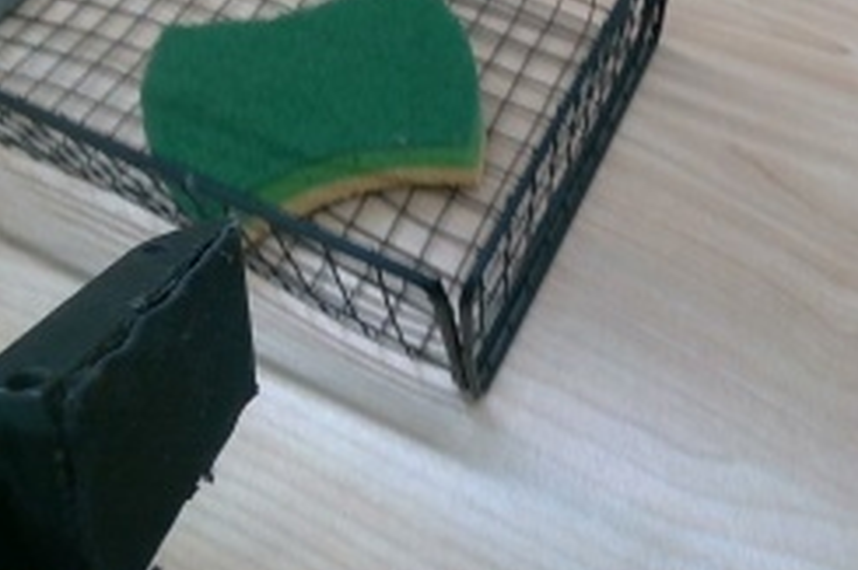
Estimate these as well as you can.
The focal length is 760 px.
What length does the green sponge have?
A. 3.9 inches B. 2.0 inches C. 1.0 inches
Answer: A. 3.9 inches
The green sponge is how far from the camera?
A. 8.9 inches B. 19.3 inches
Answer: A. 8.9 inches
